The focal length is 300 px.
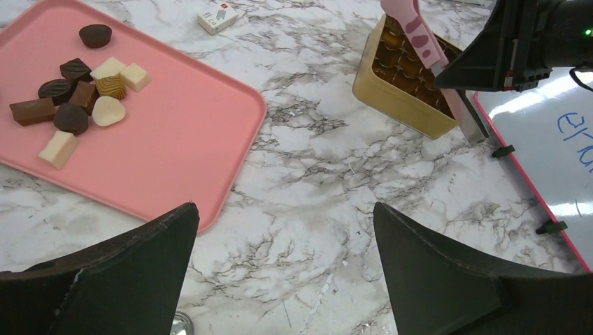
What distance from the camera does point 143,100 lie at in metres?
0.375

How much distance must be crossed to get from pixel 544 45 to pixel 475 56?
0.196 ft

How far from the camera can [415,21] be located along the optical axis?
37.8 centimetres

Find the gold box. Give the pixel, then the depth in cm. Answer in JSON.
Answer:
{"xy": [398, 101], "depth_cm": 48.0}

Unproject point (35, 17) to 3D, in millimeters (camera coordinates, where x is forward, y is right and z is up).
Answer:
(368, -323, 189)

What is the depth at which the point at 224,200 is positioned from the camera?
35.6 cm

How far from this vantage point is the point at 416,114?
49.2 cm

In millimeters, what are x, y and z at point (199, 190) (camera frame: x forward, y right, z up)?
(358, -118, -23)

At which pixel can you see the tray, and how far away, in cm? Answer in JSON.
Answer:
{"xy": [182, 139], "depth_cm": 37.3}

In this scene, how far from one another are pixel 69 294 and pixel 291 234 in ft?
1.054

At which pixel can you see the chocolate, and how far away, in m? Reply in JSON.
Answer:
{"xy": [77, 98], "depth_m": 0.335}

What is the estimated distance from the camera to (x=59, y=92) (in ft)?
1.088

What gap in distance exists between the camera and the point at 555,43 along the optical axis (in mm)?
268

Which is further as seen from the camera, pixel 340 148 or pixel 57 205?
pixel 340 148

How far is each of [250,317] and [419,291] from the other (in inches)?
10.99

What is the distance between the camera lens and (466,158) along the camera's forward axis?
542mm

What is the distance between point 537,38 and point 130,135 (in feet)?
1.417

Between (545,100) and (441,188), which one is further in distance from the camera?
(545,100)

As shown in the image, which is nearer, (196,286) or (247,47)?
(196,286)

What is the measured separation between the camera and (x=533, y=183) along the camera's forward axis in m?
0.532
